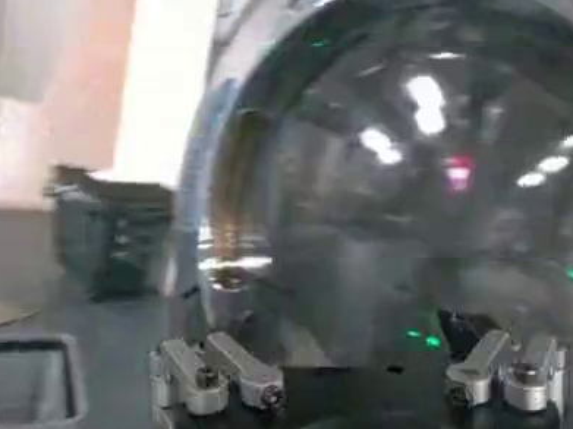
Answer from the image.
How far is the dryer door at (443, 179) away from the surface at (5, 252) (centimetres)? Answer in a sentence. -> The vector from the dryer door at (443, 179) to the surface at (5, 252) has a length of 219.5 centimetres.
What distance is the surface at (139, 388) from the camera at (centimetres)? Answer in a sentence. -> The surface at (139, 388) lies at roughly 113.1 centimetres from the camera.
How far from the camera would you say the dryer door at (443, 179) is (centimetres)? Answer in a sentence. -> The dryer door at (443, 179) sits 46.7 centimetres from the camera.
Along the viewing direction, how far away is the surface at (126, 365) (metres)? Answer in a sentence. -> The surface at (126, 365) appears at a camera distance of 1.248 metres.
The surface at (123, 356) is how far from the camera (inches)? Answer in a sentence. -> Looking through the camera, the surface at (123, 356) is about 51.0 inches away.
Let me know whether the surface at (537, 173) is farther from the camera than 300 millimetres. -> Yep
